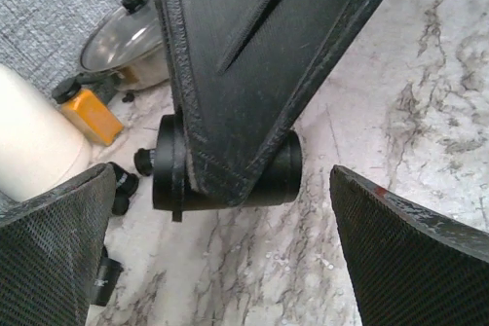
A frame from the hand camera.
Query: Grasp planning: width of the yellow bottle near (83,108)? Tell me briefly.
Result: I'd estimate 51 mm.
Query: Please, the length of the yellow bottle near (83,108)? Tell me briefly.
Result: Estimated 109 mm.
